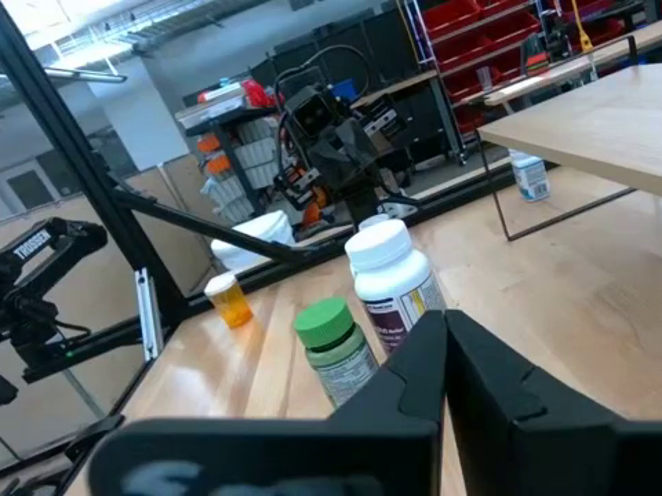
[INFO] camera range to the white cap at x=378, y=243 (cm): 32
[INFO] breadth of the green cap at x=323, y=321 (cm): 4
[INFO] the white bottle at x=397, y=288 range from camera (cm): 32
[INFO] gripper opening for the white cap at x=378, y=243 (cm): 5
[INFO] the green cap at x=323, y=321 distance from lens (cm): 33
